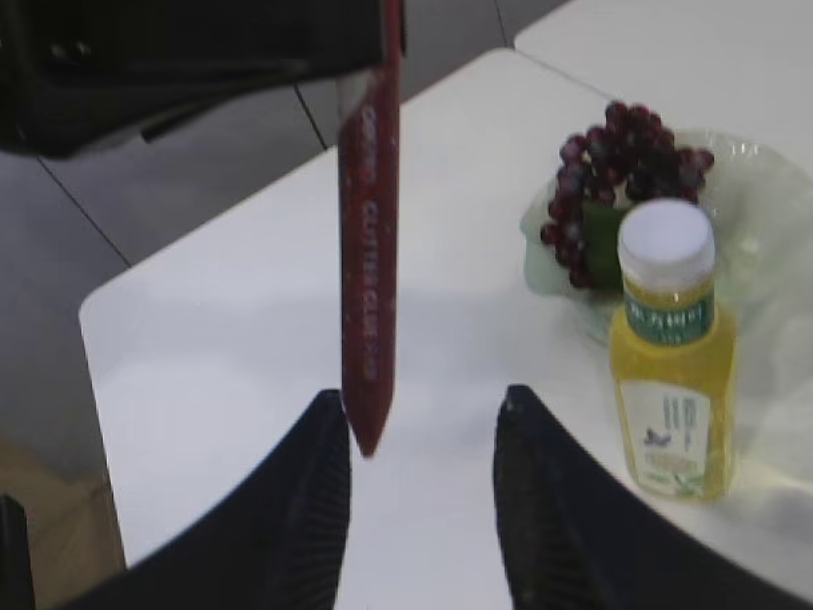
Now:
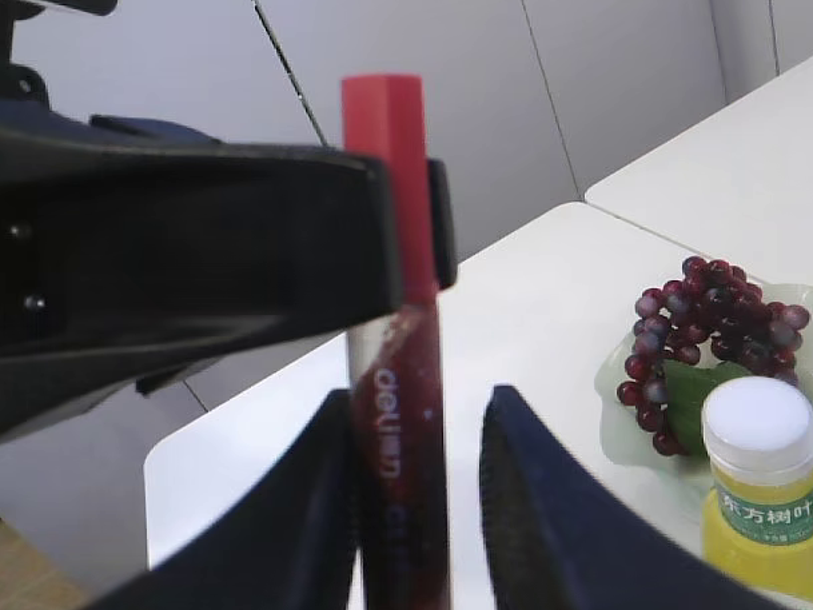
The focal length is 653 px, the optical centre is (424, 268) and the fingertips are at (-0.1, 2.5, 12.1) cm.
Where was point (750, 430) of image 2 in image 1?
[659, 244]
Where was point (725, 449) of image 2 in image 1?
[636, 262]
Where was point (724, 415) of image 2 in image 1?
[636, 234]
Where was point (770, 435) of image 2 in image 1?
[675, 248]
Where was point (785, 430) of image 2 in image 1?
[688, 243]
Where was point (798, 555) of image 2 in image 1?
[691, 353]
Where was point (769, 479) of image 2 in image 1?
[671, 287]
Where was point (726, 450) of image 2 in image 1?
[637, 264]
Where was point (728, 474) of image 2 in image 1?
[637, 285]
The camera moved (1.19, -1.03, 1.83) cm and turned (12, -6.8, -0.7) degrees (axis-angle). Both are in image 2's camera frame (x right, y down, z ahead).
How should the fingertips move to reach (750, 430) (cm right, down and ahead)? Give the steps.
In image 1: (659, 244)
Lens distortion: too large to triangulate
Estimated depth ≈ 25.2 cm
Right of the camera ≈ 12.4 cm
Down from the camera ≈ 6.2 cm
Offset = (right, down, depth) − fingertips = (12.4, 6.2, 25.2) − (-0.1, 2.5, 12.1) = (12.5, 3.7, 13.1) cm
Would the fingertips close on that exact spot? no
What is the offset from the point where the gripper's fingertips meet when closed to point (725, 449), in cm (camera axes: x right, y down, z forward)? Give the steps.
In image 1: (636, 262)
Lens distortion: too large to triangulate
Estimated depth ≈ 25.4 cm
Right of the camera = (x − centre x) × depth ÷ focal length = (725 − 424) × 25.4 ÷ 653 = 11.7 cm
Down from the camera = (y − centre y) × depth ÷ focal length = (449 − 268) × 25.4 ÷ 653 = 7.0 cm
Offset = (right, down, depth) − fingertips = (11.7, 7.0, 25.4) − (-0.1, 2.5, 12.1) = (11.8, 4.5, 13.3) cm
Would the fingertips close on that exact spot? no
